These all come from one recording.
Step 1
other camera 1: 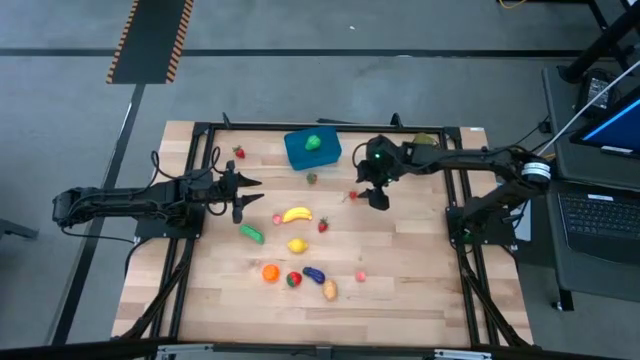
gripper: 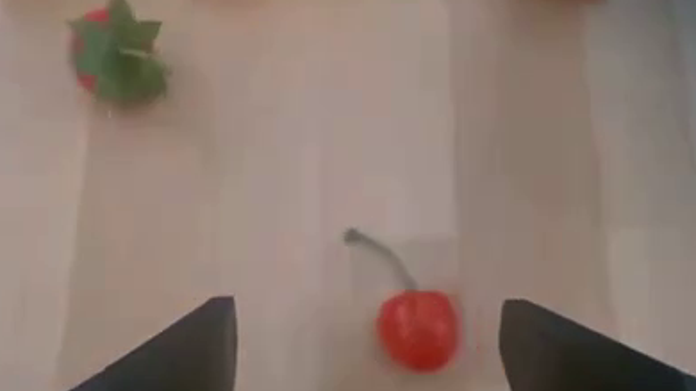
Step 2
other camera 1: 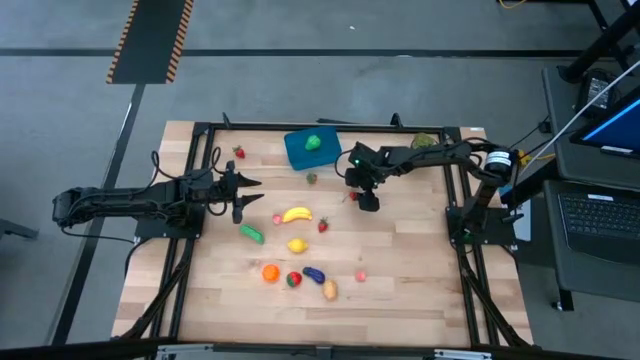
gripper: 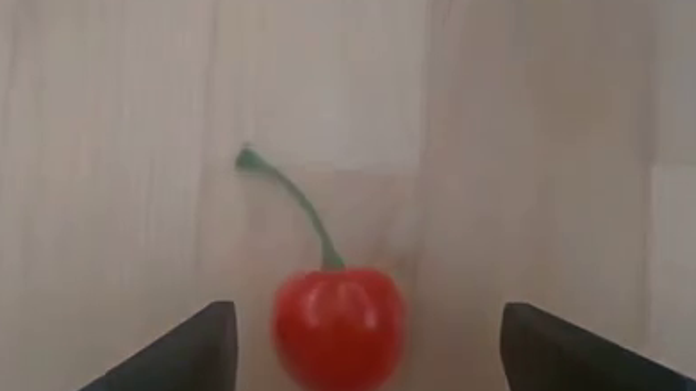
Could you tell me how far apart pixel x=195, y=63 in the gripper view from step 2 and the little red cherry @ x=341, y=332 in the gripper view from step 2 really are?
0.068m.
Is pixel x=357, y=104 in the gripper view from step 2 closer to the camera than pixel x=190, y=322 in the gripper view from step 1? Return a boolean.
False
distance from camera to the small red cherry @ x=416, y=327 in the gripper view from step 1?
0.180m.
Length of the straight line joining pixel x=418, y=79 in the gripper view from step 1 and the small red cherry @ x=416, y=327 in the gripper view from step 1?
0.098m.
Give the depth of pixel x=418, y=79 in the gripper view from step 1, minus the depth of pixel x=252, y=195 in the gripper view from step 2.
0.103m.
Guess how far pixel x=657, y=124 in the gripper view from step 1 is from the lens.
0.220m.
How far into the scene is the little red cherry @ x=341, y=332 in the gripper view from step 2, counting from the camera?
0.105m.
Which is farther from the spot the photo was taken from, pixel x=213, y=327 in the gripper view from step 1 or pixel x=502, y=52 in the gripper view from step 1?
Pixel x=502, y=52 in the gripper view from step 1.
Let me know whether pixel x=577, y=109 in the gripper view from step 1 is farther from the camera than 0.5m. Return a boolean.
False
